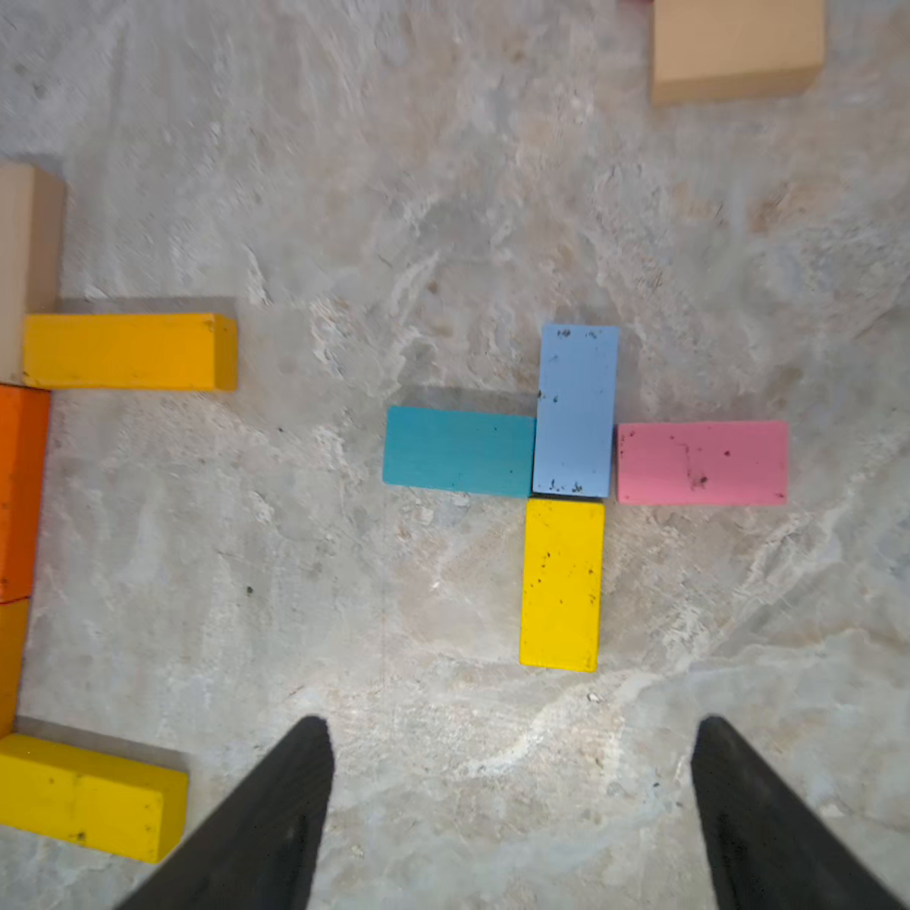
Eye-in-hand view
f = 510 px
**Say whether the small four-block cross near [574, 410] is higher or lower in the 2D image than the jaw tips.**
The small four-block cross near [574, 410] is higher in the 2D image.

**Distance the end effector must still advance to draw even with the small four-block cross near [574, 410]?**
It's 118 mm.

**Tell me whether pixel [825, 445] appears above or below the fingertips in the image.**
In the image, pixel [825, 445] is above the fingertips.

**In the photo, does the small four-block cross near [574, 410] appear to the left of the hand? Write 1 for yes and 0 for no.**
0

